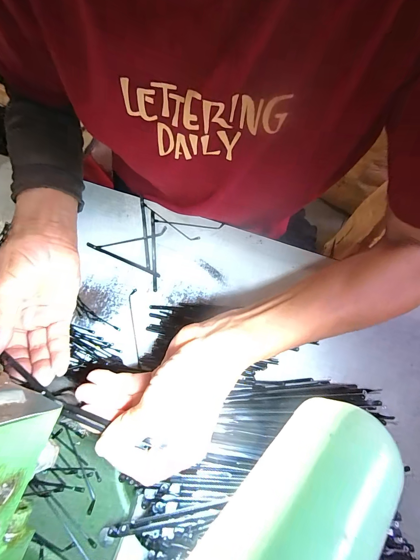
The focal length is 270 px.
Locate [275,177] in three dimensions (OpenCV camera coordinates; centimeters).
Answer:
(5.4, -8.5, 22.5)

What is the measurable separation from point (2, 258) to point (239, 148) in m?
0.207

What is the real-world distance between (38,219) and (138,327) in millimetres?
139

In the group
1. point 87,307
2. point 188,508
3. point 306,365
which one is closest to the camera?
point 188,508

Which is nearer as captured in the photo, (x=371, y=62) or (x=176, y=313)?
(x=371, y=62)

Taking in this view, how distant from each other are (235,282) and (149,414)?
0.164 meters

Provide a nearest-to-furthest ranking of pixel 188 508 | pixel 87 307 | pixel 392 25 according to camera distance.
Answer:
pixel 392 25, pixel 188 508, pixel 87 307

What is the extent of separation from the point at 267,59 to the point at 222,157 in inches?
3.03

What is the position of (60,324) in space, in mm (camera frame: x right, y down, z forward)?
(-135, 40, 244)

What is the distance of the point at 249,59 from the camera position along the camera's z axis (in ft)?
0.517

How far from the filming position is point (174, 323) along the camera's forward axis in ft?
0.946

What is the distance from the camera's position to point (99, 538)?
21.2cm

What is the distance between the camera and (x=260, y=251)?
0.311 meters

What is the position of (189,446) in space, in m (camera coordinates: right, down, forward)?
(-0.014, 0.112, 0.181)

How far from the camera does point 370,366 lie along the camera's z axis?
0.265m

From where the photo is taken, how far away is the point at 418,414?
0.812 feet

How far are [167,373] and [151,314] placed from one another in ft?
0.388

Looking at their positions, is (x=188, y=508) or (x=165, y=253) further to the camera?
(x=165, y=253)

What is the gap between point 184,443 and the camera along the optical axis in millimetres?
181

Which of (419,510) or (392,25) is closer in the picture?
(392,25)

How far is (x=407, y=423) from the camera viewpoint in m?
0.245

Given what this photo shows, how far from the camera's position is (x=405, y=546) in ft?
0.676

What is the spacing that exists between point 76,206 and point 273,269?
0.228 meters
